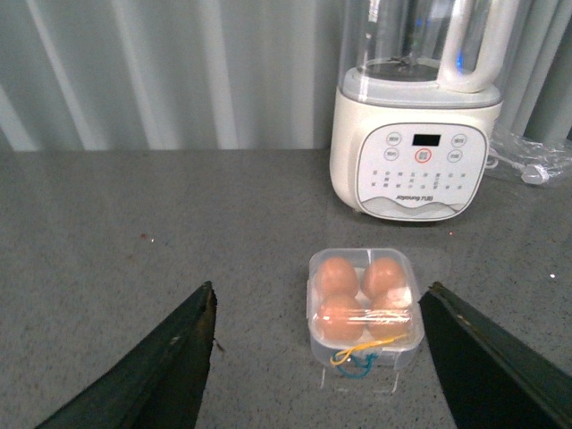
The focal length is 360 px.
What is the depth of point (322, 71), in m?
0.644
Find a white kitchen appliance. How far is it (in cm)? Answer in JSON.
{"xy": [422, 170], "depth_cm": 43.4}
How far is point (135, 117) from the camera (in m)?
0.704
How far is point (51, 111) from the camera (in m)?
0.699
